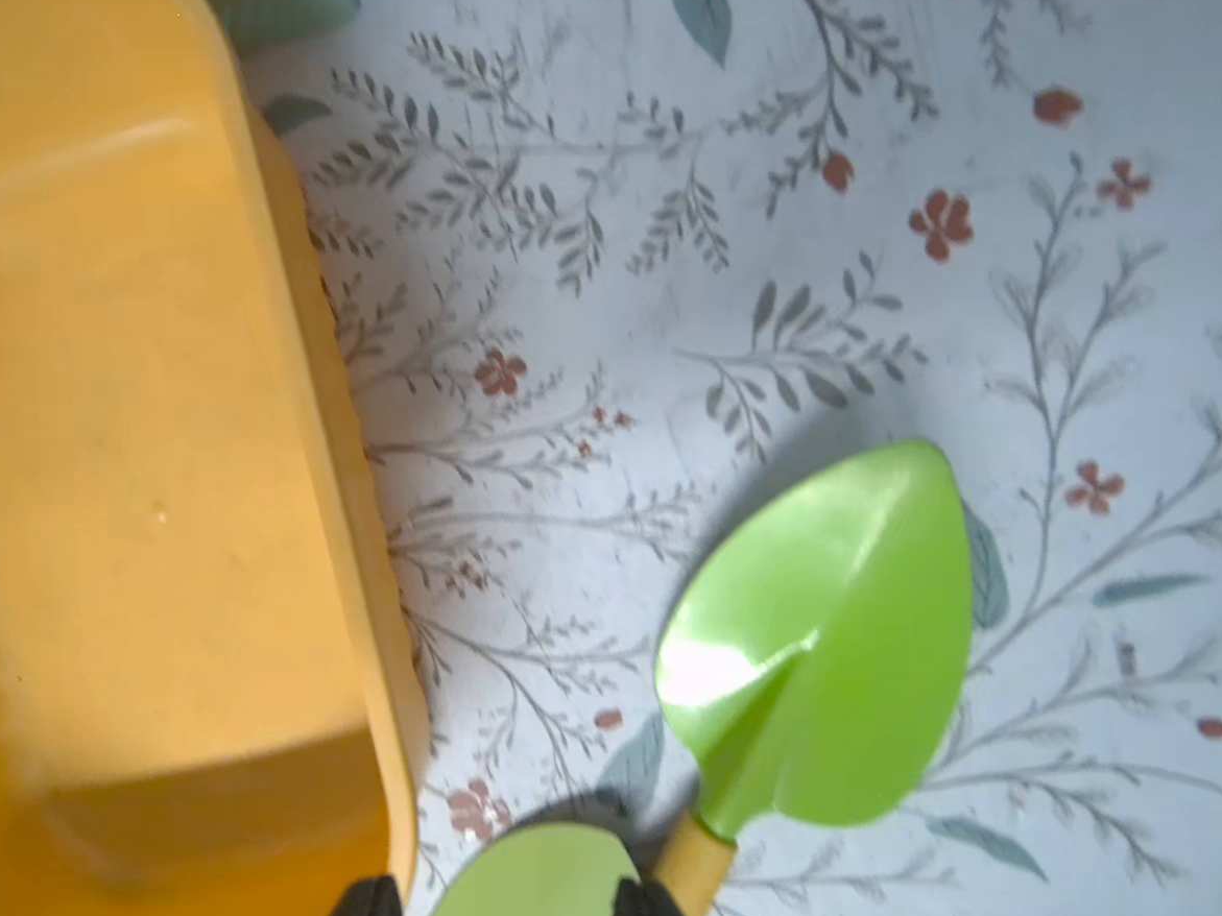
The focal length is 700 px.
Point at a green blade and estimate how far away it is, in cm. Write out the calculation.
Position in the image: (809, 667)
Opposite edges: (790, 489), (847, 825)
Size in the image = √((847 - 790)² + (825 - 489)²) = 341 px
Actual size ≈ 9.2 cm
Distance = focal length × actual size / size in the image = 700 × 9.2 / 341 = 18.9 cm
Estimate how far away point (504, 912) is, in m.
0.215
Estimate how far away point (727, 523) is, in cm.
21.2
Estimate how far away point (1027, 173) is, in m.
0.196
